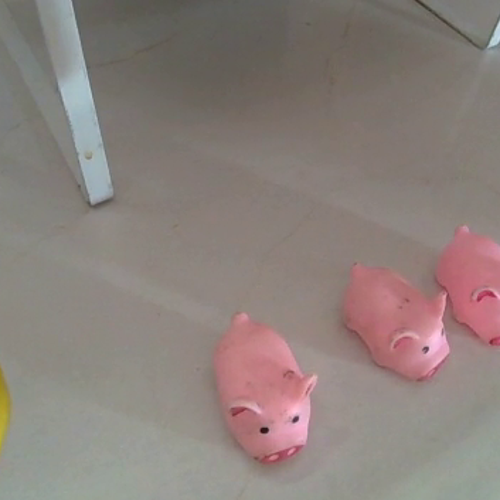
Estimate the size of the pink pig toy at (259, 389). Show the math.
Actual size: about 4.5 cm
Endpoints: (220, 343), (305, 443)
Size in pixels = sqrt((305 - 220)^2 + (443 - 343)^2) = 131 px
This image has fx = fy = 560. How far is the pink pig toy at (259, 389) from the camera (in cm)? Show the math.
Depth = focal length * actual size / size in pixels = 560 * 4.5 / 131 = 19.2 cm
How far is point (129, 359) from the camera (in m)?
0.218
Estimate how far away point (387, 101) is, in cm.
33.8
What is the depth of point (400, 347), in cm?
20.9
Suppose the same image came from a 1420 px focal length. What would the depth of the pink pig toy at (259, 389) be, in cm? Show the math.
Depth = focal length * actual size / size in pixels = 1420 * 4.5 / 131 = 48.8 cm
